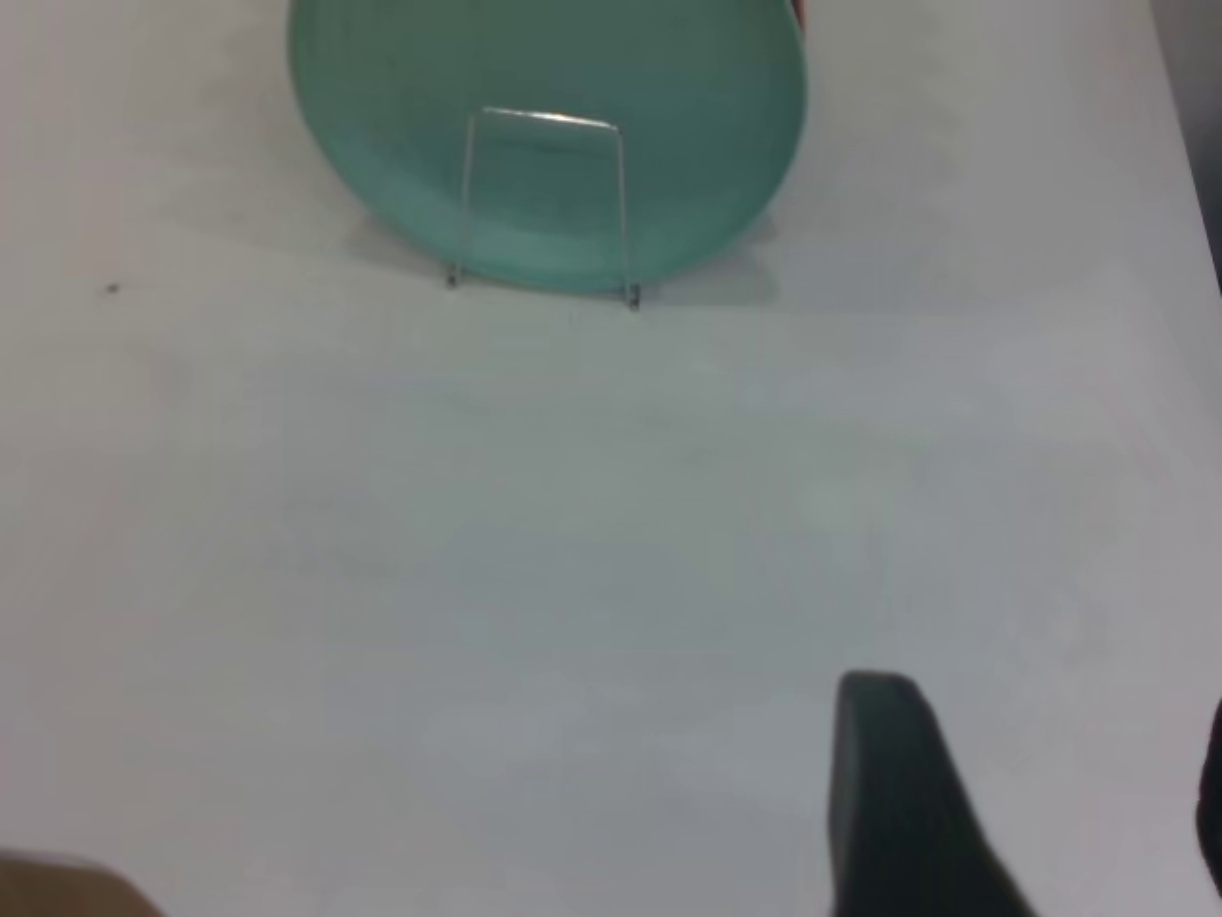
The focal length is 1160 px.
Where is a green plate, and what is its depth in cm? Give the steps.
Pixel: (697, 81)
Edge pixels: (321, 145), (795, 145)
Apparent size = 795 - 321 = 474 px
Real size ≈ 20.6 cm
Depth = focal length × real size / apparent size = 1160 × 20.6 / 474 = 50.4 cm
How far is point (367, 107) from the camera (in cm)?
51.5
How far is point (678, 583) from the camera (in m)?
0.467
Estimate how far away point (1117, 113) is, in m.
0.624
